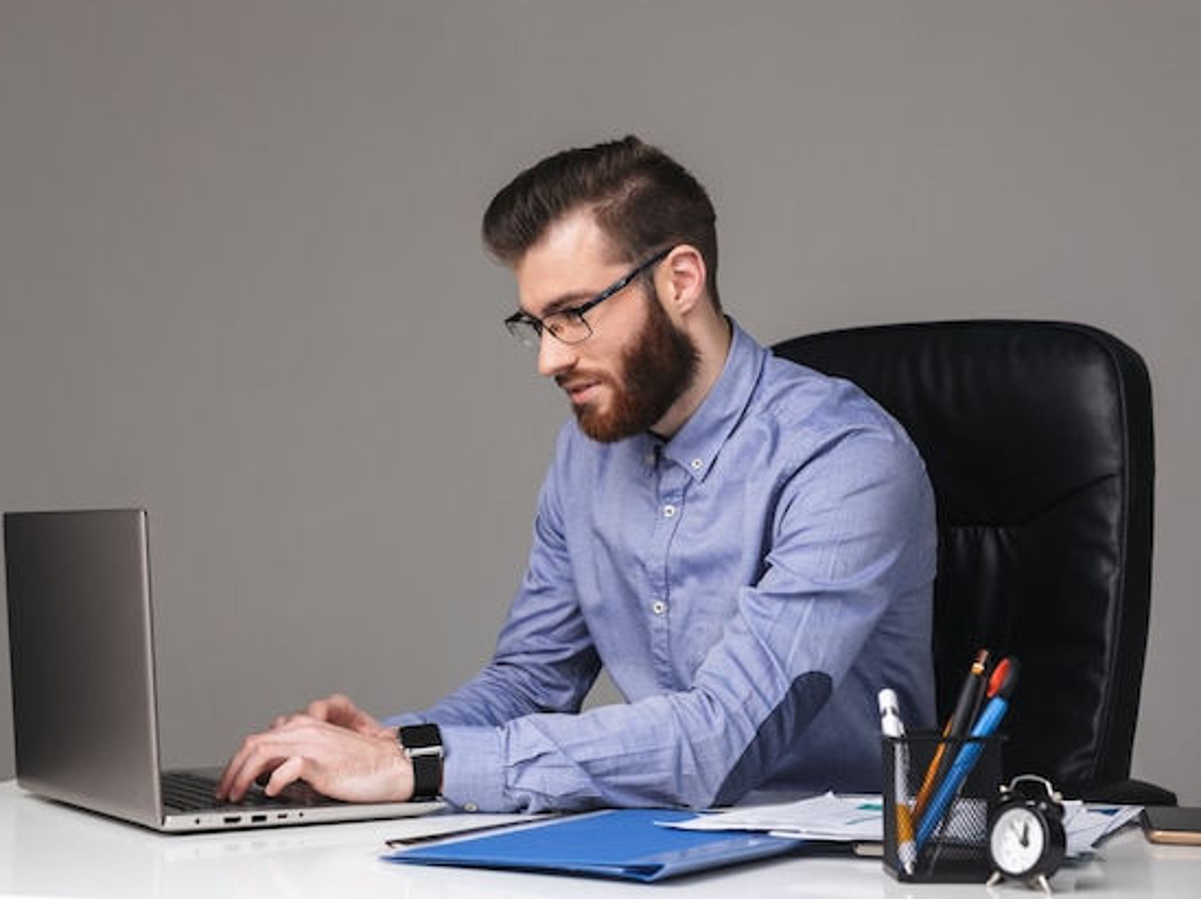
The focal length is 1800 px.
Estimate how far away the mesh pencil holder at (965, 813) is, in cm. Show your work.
Opposite edges: (937, 732), (937, 883)
Physical size across the view ≈ 10.3 cm
Apparent size = 883 − 732 = 151 px
Distance from the camera = focal length × physical size / apparent size = 1800 × 10.3 / 151 = 122.8 cm
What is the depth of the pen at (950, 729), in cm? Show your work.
Opposite edges: (989, 652), (914, 827)
Physical size across the view ≈ 13.2 cm
Apparent size = √((989 − 914)² + (827 − 652)²) = 190 px
Distance from the camera = focal length × physical size / apparent size = 1800 × 13.2 / 190 = 125.1 cm
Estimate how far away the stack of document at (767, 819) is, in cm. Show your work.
Opposite edges: (669, 825), (884, 824)
Physical size across the view ≈ 16.8 cm
Apparent size = √((884 − 669)² + (825 − 824)²) = 215 px
Distance from the camera = focal length × physical size / apparent size = 1800 × 16.8 / 215 = 140.7 cm
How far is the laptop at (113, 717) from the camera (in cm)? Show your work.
Opposite edges: (62, 803), (440, 806)
Physical size across the view ≈ 33.5 cm
Apparent size = √((440 − 62)² + (806 − 803)²) = 378 px
Distance from the camera = focal length × physical size / apparent size = 1800 × 33.5 / 378 = 159.5 cm
